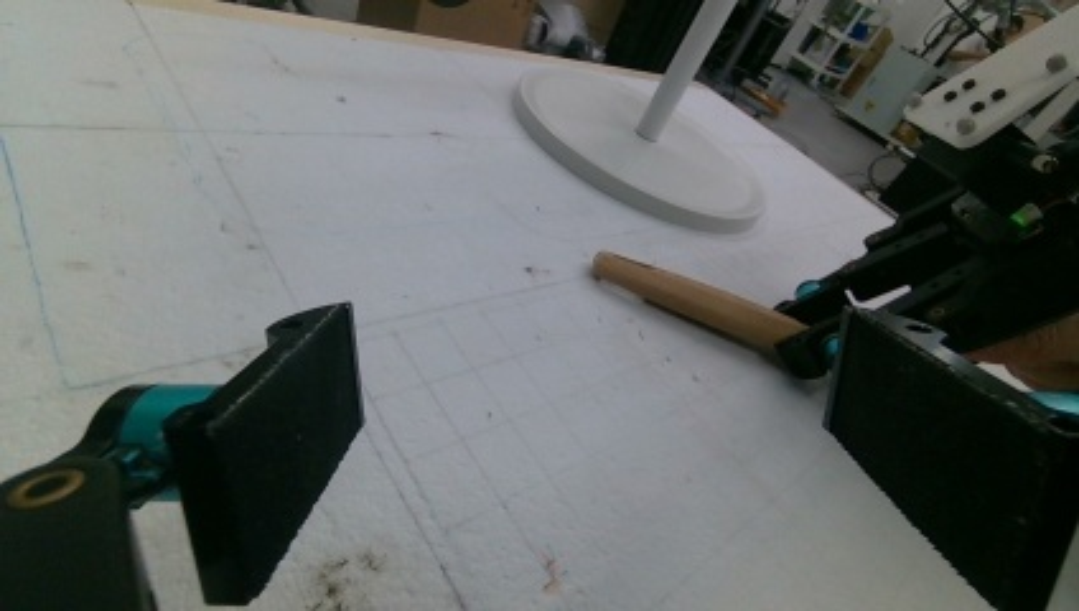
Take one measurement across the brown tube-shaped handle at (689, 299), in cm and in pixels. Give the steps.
Real span ~ 10.2 cm
Endpoints: (594, 260), (782, 337)
Span in pixels = sqrt((782 - 594)**2 + (337 - 260)**2) = 203 px
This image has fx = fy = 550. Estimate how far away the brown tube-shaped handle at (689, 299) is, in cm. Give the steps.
Distance from the camera = focal length * real span / span in pixels = 550 * 10.2 / 203 = 27.6 cm
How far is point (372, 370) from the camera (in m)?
0.184
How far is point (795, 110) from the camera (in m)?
3.739
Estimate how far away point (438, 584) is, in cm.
14.3
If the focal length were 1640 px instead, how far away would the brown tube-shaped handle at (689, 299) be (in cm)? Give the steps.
Distance from the camera = focal length * real span / span in pixels = 1640 * 10.2 / 203 = 82.4 cm
